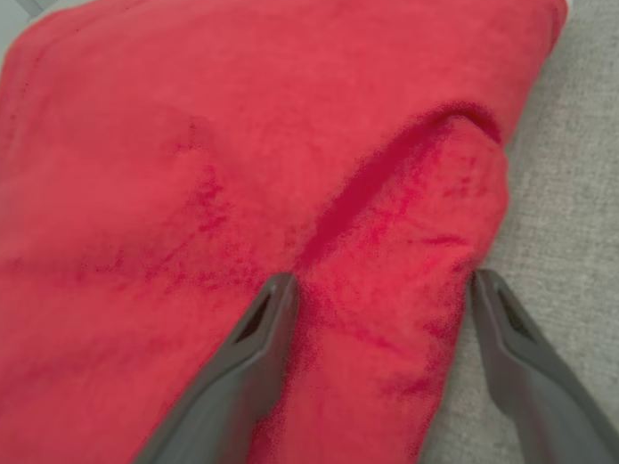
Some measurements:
What is the Euclidean distance between the spot at column 549, row 415 and the spot at column 163, row 241 in inches? No need to be exact.
Answer:
The distance is about 3 inches.
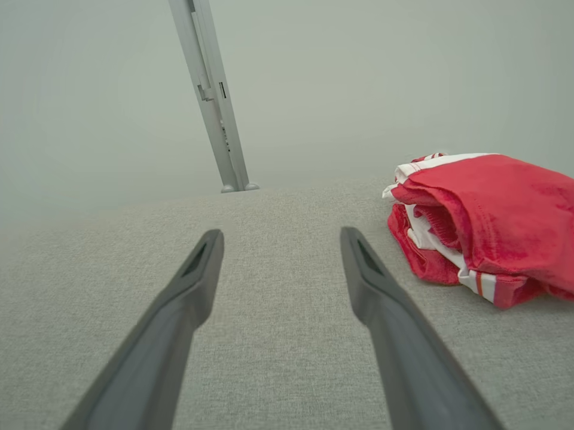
What is the Euclidean distance between the spot at column 362, row 409 and the spot at column 1, row 162 in inches? No need to be exact.
Answer:
The distance is about 43 inches.
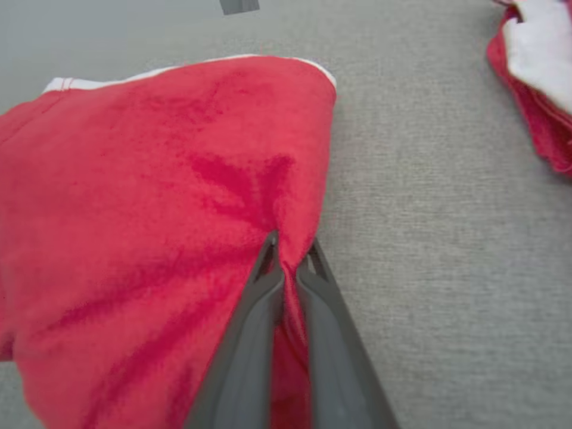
What is the Euclidean distance between the spot at column 397, row 357 and the spot at column 449, row 176 in inches? No need to be exact.
Answer:
The distance is about 3 inches.
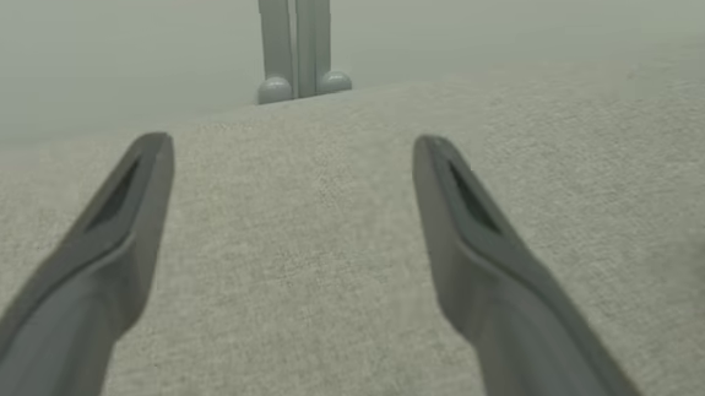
What is the Euclidean distance between the spot at column 120, row 380 and the spot at column 454, row 289 in inches? No need to be exact.
Answer:
The distance is about 6 inches.
